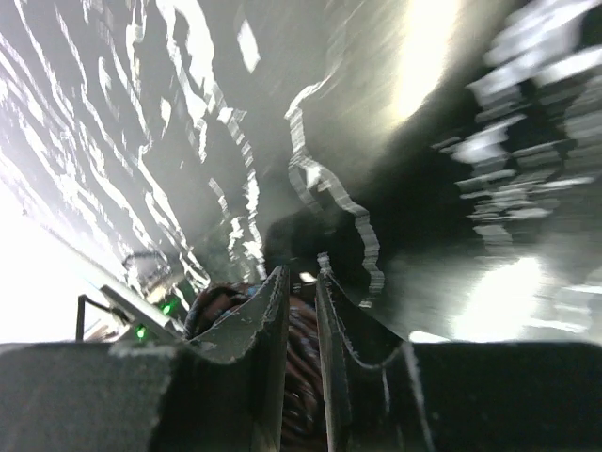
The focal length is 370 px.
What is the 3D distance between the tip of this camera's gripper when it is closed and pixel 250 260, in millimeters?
44

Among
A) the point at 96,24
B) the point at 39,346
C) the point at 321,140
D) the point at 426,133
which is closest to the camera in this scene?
the point at 39,346

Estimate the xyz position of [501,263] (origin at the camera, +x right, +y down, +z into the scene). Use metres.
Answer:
(0.053, 0.009, 0.098)

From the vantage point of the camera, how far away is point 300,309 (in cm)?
15.9

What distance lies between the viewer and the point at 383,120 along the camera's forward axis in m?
0.09

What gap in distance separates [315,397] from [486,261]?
0.09 meters

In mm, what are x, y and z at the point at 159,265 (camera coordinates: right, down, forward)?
(-112, 27, 283)

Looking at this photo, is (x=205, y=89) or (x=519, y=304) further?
(x=205, y=89)

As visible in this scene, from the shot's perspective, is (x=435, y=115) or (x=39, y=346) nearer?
(x=39, y=346)

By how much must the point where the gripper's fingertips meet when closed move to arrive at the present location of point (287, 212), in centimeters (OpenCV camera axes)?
(-0.5, -2.6, -0.8)

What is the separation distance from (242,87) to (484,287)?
0.09 m

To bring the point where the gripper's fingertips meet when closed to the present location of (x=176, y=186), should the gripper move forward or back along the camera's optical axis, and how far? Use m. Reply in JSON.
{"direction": "forward", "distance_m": 0.033}

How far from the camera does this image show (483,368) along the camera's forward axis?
0.03 metres

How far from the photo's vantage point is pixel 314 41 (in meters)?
0.09

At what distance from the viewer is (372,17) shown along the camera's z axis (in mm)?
78

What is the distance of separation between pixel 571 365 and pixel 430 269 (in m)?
0.08

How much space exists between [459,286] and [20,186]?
483 millimetres

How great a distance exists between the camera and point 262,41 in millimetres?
99

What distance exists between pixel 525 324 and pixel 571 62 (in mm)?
73

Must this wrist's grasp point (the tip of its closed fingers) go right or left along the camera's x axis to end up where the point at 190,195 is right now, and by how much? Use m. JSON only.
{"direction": "left", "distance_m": 0.054}

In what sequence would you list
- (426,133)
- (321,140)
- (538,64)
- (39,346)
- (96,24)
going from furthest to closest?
(96,24) > (321,140) > (426,133) > (538,64) > (39,346)

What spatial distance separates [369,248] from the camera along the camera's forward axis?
0.13 meters

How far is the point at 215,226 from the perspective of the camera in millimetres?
184

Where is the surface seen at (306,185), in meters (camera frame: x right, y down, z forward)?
(0.000, -0.015, 0.125)

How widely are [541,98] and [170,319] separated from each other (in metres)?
0.38

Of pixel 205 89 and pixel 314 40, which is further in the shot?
pixel 205 89

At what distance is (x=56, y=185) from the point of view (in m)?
0.32
